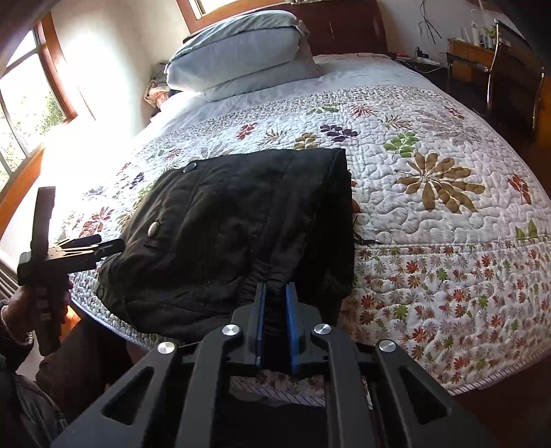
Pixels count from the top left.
(1) Tell me the distance from the viewpoint to the quilt at (x=430, y=213).
Solution: Approx. 21.4 cm.
(2) So how far away from us is the surface at (x=163, y=244) in this picture?
Solution: Approx. 18.4 cm.
(3) Quick one: depth of the black pants at (x=238, y=220)?
Solution: Approx. 17.2 cm.
(4) Please tell me the depth of the surface at (x=429, y=310) as seen from the camera.
Solution: Approx. 15.5 cm.
(5) In this image, which is closer: the surface at (x=430, y=92) or the surface at (x=340, y=218)?
Solution: The surface at (x=340, y=218).
(6) Is the surface at (x=299, y=278) at less than 7.7 cm from the camera? Yes or no?
Solution: No.
(7) Compute the depth of the surface at (x=422, y=378) in camera coordinates.
Solution: Approx. 4.5 cm.
